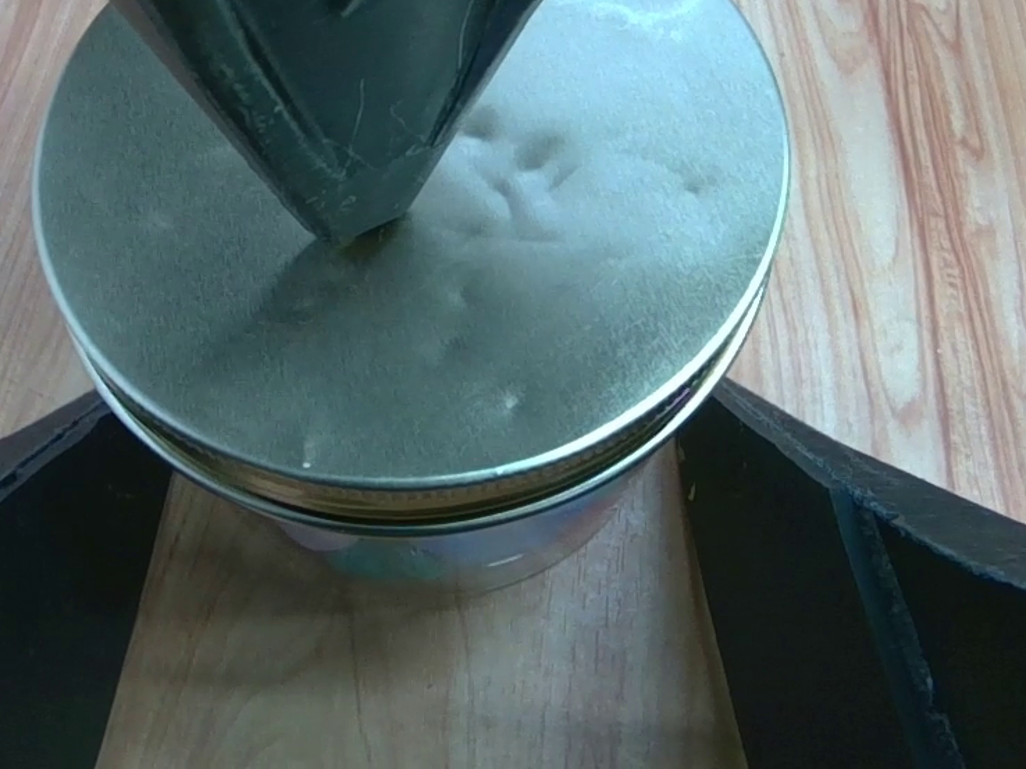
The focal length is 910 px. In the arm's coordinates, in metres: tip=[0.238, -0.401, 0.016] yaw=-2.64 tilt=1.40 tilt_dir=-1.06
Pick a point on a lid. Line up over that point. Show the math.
Lid: at (572, 289)
Going straight down, the gripper lands at: (425, 391)
Gap right in the picture: about 0.018 m
Gap up in the picture: about -0.015 m (as if seen from straight overhead; perspective puts the point's pixel above the landing spot)
Picture right, in the arm's axes = (cos(yaw), sin(yaw)) = (cos(-2.64), sin(-2.64)) = (-0.877, -0.481)
Picture up, in the arm's axes = (-sin(yaw), cos(yaw)) = (0.481, -0.877)
Move = gap right * picture right + gap up * picture up = 0.018 * (-0.877, -0.481) + (-0.015) * (0.481, -0.877) = (-0.023, 0.004) m
Target = tip + move = (0.238, -0.401) + (-0.023, 0.004) = (0.215, -0.397) m
Distance to move = sqrt((-0.023)^2 + 0.004^2) = 0.023 m
Lined up before moving (within 0.02 m)? 0.023 >= 0.02, so no
